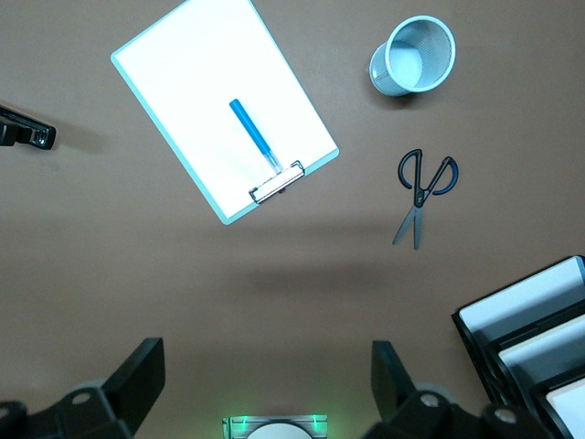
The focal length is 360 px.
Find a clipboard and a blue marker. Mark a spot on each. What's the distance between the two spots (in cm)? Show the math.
Clipboard: at (210, 54), depth ≈ 52.8 cm
Blue marker: at (234, 104), depth ≈ 53.2 cm
Offset in the image plane ≈ 8.3 cm
Depth offset = 53.2 - 52.8 = 0.4 cm
Straight-line distance = √(offset in the image plane² + depth offset²) = √(8.3² + 0.4²) = 8.3 cm
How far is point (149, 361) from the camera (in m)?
0.135
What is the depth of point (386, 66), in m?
0.451
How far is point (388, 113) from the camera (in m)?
0.550
